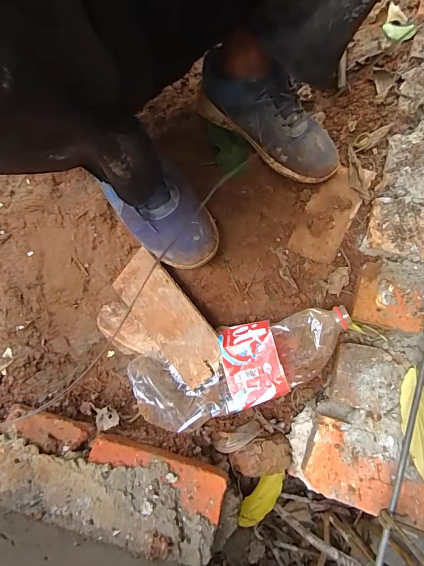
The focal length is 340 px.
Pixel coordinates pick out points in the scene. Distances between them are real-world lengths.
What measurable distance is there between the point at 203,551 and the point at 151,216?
0.38m

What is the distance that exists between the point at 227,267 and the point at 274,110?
0.23 m

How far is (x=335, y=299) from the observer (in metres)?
0.47

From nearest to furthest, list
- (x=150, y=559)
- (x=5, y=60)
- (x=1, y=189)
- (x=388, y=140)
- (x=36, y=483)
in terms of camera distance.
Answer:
1. (x=5, y=60)
2. (x=150, y=559)
3. (x=36, y=483)
4. (x=388, y=140)
5. (x=1, y=189)

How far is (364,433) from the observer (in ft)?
1.23

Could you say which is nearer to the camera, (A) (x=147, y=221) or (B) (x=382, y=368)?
(B) (x=382, y=368)

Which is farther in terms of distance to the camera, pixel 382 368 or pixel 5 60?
pixel 382 368

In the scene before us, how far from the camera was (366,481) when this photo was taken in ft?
1.20

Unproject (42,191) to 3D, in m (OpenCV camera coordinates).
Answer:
(-0.250, -0.138, 0.546)

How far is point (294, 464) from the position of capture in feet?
1.43

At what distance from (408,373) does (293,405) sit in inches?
6.17

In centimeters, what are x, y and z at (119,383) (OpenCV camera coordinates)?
(-12.5, 14.1, 50.2)

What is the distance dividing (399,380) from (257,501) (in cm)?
28.8

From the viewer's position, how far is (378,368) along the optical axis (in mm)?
394

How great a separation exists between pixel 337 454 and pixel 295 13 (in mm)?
481

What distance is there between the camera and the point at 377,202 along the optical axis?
1.499 feet

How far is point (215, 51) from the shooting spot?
476 mm

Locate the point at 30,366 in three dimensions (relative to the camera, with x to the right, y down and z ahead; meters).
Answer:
(-0.244, 0.114, 0.505)

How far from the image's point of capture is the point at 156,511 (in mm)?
380

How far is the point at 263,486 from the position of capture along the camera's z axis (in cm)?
51.1

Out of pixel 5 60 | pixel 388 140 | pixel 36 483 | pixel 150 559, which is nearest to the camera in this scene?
pixel 5 60

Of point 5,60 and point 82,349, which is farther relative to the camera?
point 82,349

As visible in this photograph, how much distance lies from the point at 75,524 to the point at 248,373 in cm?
23.9
